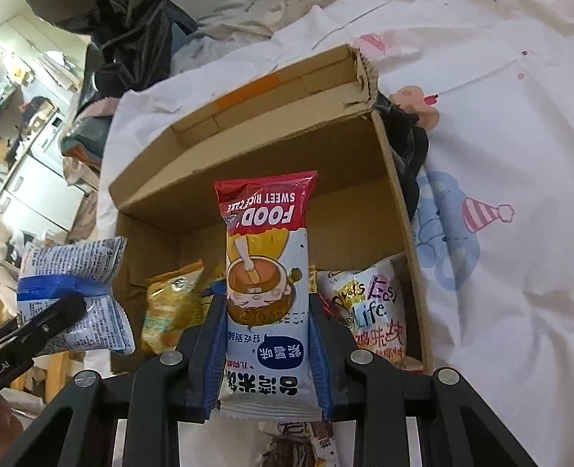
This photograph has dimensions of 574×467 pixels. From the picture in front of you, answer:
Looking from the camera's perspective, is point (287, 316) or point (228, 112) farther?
point (228, 112)

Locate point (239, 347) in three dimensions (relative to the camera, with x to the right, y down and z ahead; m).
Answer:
(-0.018, 0.044, 0.104)

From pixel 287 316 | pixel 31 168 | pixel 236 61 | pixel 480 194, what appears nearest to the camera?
pixel 287 316

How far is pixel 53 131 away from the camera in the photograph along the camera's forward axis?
6.717 feet

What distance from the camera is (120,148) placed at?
0.522 meters

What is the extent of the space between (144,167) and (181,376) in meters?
0.336

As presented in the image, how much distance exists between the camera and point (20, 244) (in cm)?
158.5

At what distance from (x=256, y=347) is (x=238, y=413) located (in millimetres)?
35

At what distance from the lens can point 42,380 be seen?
3.530 ft

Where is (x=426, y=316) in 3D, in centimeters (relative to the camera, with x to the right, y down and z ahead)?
(7.6, 4.4, 14.1)

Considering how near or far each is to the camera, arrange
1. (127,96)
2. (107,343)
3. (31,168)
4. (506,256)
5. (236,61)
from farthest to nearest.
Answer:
(31,168)
(236,61)
(127,96)
(506,256)
(107,343)

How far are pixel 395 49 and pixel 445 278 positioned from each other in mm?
355

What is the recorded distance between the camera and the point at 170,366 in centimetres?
7.3

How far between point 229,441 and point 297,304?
233 millimetres

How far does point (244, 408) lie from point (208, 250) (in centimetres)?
25.5

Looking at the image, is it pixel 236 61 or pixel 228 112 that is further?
pixel 236 61

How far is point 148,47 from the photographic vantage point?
0.603 m

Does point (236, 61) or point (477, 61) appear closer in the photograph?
point (477, 61)

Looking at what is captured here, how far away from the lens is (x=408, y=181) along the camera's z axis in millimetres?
254

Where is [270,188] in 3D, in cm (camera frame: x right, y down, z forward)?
(-0.7, -1.8, 11.4)

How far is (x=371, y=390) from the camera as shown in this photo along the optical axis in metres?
0.066

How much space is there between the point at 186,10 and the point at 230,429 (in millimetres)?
1690

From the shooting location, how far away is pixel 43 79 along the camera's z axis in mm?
1871
